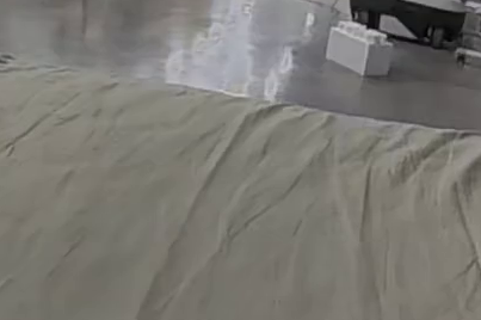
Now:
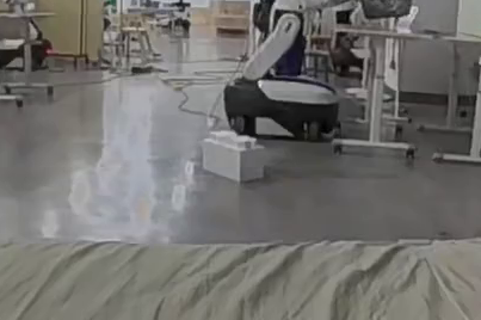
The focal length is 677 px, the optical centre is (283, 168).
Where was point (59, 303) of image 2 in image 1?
[256, 160]
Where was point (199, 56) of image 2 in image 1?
out of view
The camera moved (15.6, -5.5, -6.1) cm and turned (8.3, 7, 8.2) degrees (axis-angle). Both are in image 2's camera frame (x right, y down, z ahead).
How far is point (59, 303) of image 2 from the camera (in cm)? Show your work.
In image 1: (256, 160)
Lens distortion: too large to triangulate
Estimated depth ≈ 76.6 cm
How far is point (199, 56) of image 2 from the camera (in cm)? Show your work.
In image 1: out of view, so can't triangulate
Estimated depth ≈ 704.4 cm
